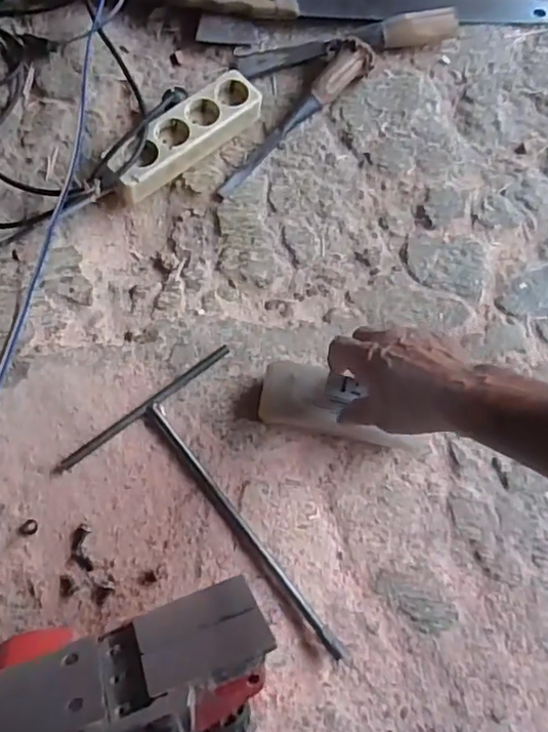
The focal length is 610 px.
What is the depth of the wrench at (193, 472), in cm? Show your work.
Edges: (217, 347), (338, 663)
True size across the view ~ 31.4 cm
Apparent size = sqrt((338 - 217)**2 + (663 - 347)**2) = 338 px
Distance = focal length * true size / apparent size = 610 * 31.4 / 338 = 56.7 cm
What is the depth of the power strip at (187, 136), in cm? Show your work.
Edges: (112, 187), (255, 86)
True size across the view ~ 20.3 cm
Apparent size = sqrt((255 - 112)**2 + (187 - 86)**2) = 175 px
Distance = focal length * true size / apparent size = 610 * 20.3 / 175 = 70.8 cm
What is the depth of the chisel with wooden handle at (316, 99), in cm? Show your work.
Edges: (360, 41), (221, 202)
True size across the view ~ 25.2 cm
Apparent size = sqrt((360 - 221)**2 + (202 - 41)**2) = 213 px
Distance = focal length * true size / apparent size = 610 * 25.2 / 213 = 72.2 cm
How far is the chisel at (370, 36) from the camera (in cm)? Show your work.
Edges: (231, 65), (458, 21)
True size across the view ~ 29.2 cm
Apparent size = sqrt((458 - 231)**2 + (65 - 21)**2) = 231 px
Distance = focal length * true size / apparent size = 610 * 29.2 / 231 = 77.1 cm
